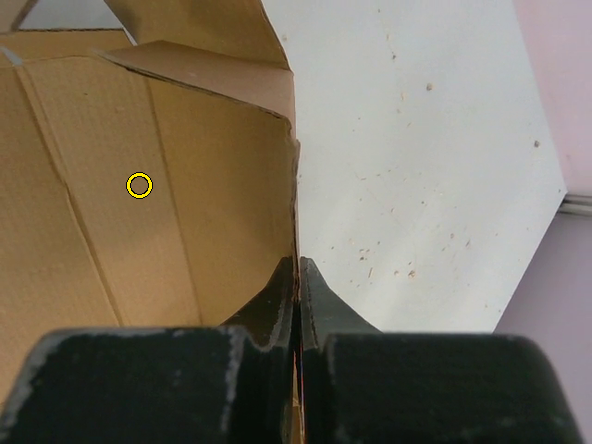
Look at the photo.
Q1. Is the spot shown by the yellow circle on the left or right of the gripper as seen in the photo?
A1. left

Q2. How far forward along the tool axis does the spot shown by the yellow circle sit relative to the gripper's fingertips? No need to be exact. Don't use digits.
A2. seventy millimetres

